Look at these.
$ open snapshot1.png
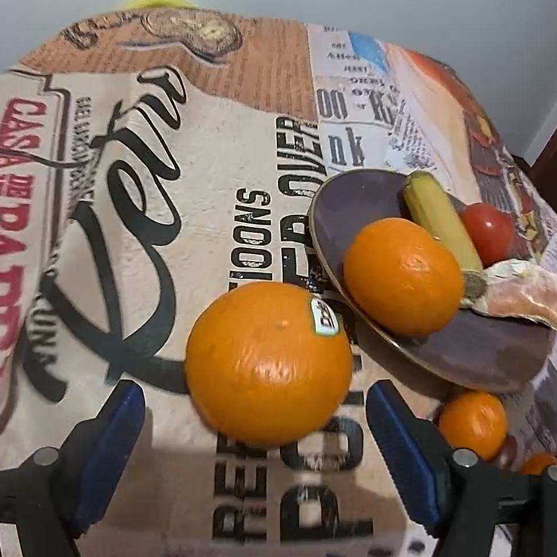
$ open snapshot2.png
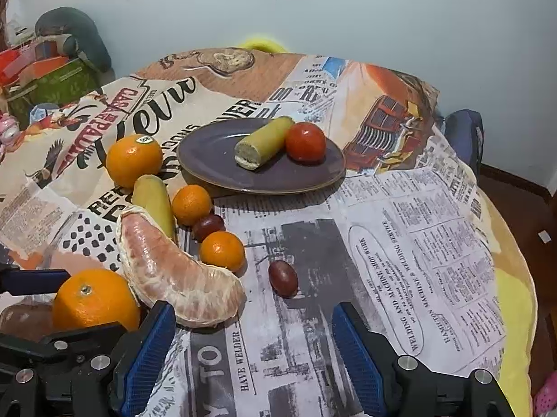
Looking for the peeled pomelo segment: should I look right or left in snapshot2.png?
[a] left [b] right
[a]
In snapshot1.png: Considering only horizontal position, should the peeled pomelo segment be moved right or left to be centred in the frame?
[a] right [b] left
[b]
